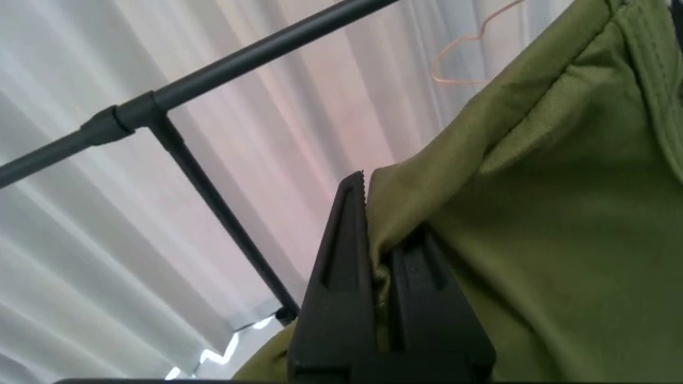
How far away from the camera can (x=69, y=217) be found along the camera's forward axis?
1.072 meters

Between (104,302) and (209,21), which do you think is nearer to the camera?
(209,21)

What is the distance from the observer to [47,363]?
4.202 feet

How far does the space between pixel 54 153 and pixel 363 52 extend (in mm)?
883

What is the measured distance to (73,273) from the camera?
3.774 feet

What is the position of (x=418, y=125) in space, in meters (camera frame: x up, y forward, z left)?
(0.244, 1.246, -0.287)

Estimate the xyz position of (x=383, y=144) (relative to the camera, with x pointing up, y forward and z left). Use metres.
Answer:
(0.177, 1.259, -0.162)

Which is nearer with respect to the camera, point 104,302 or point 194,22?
point 194,22

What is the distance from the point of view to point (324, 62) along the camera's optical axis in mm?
1059

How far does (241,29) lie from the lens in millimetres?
959

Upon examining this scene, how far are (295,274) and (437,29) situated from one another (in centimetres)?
107.1

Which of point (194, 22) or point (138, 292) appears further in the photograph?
point (138, 292)

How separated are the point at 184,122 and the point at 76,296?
2.426 feet

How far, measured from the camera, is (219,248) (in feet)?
4.317

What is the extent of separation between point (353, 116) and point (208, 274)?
0.844 m

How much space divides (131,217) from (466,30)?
4.147 ft

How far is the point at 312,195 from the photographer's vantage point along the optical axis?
1.307 m

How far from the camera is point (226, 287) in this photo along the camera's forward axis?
1.437 metres

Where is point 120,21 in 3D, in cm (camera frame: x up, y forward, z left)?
(44.2, 88.2, 56.4)

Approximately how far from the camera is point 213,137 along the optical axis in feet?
3.633

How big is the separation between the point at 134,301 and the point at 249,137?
30.24 inches
